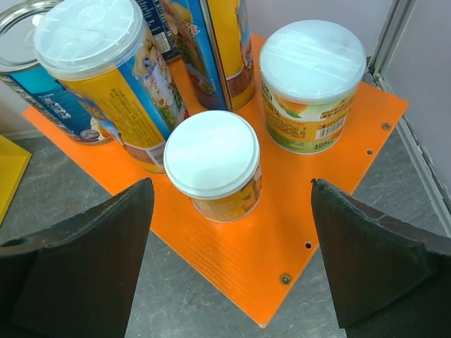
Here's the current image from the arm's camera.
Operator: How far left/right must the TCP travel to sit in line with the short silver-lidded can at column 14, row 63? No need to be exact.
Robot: Left: 16 cm
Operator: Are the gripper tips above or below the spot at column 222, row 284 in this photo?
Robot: Above
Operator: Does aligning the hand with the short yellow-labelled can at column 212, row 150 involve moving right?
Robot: Nope
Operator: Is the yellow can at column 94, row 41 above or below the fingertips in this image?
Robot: Above
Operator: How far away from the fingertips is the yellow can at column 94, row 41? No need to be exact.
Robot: 11 cm
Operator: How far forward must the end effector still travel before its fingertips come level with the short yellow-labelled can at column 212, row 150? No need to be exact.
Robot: 5 cm
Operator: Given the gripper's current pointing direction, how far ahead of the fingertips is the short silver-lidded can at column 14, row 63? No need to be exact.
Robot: 11 cm
